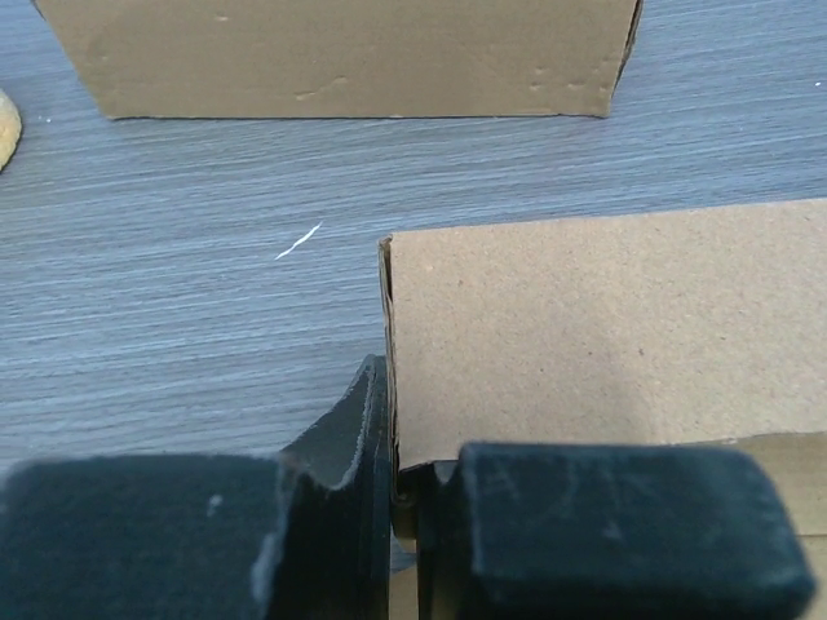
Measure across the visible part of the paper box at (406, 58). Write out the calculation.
Physical size ≈ 25.5 cm
Endpoints: (70, 58), (626, 58)
Size in pixels = 626 − 70 = 556 px
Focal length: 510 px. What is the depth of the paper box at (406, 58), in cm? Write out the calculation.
Distance = focal length × physical size ÷ size in pixels = 510 × 25.5 ÷ 556 = 23.4 cm
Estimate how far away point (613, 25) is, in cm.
20.5
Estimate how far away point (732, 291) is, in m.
0.087
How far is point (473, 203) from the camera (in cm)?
22.2
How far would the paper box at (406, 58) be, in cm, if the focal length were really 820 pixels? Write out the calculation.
Distance = focal length × physical size ÷ size in pixels = 820 × 25.5 ÷ 556 = 37.6 cm
